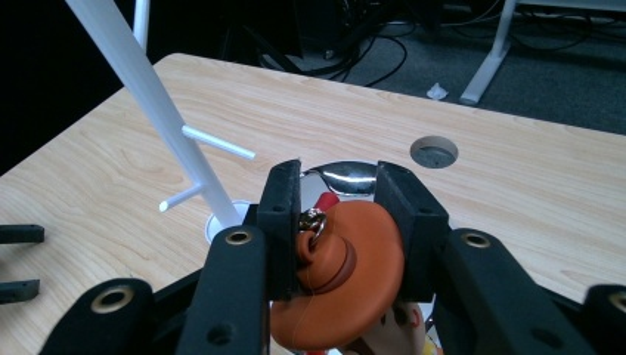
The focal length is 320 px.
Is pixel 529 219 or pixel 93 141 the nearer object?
pixel 529 219

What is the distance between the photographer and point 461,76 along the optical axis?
143.9 centimetres

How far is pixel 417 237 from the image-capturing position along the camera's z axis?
7.4 centimetres

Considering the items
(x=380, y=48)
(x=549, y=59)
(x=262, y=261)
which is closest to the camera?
(x=262, y=261)

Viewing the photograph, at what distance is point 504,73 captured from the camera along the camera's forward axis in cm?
140.5

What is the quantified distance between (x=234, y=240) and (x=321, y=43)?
70.50 inches

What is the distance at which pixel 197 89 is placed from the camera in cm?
52.6

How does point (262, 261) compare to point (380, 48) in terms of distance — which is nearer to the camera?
point (262, 261)

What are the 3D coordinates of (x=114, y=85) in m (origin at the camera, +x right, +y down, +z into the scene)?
(-0.616, -0.291, 0.993)

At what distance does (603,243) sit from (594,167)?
82mm

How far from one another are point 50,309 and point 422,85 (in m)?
1.476

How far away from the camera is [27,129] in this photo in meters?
0.816

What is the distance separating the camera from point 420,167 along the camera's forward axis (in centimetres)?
33.8

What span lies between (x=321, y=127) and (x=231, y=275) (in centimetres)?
36.1

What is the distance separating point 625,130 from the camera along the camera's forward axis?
3.638 feet

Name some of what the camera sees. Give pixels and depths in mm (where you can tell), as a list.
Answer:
- small metal ring (315, 221)
- bowl (350, 176): 195 mm

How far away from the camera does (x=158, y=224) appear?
14.06 inches

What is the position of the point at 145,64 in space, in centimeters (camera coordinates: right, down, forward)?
(-9.9, -6.8, 19.0)
